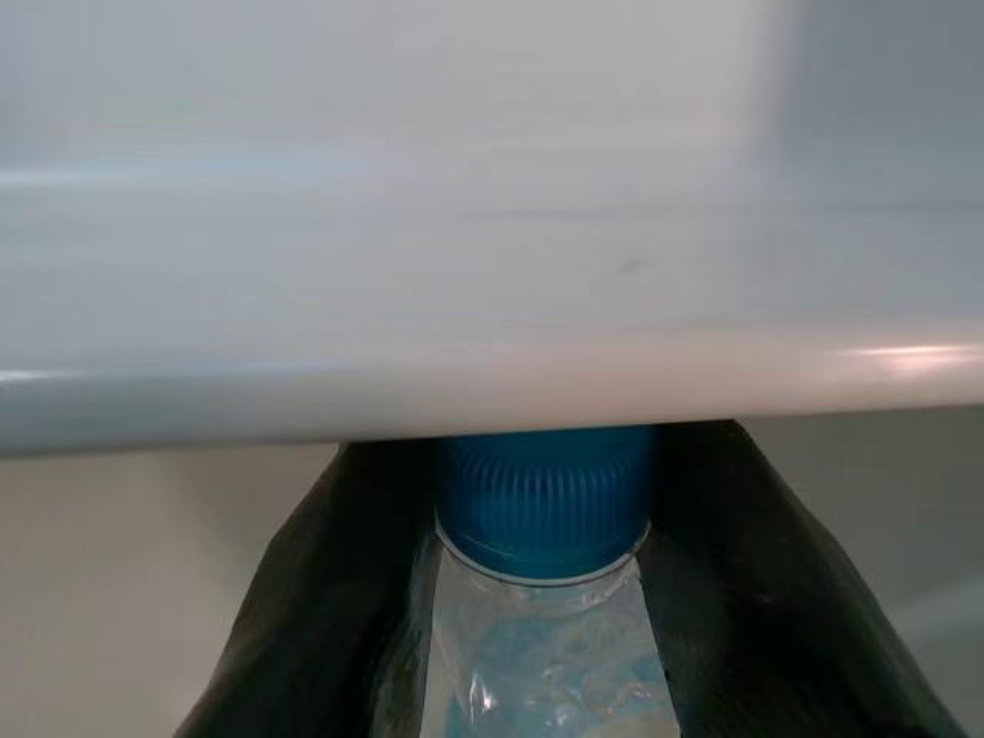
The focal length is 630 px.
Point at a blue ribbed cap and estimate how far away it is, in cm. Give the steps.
Pixel: (541, 500)
Opposite edges: (543, 433), (552, 579)
Apparent size = √((552 - 543)² + (579 - 433)²) = 146 px
Actual size ≈ 1.8 cm
Distance = focal length × actual size / apparent size = 630 × 1.8 / 146 = 7.8 cm
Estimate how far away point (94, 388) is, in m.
0.09
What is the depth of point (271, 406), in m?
0.08
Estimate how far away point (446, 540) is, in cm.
7.7
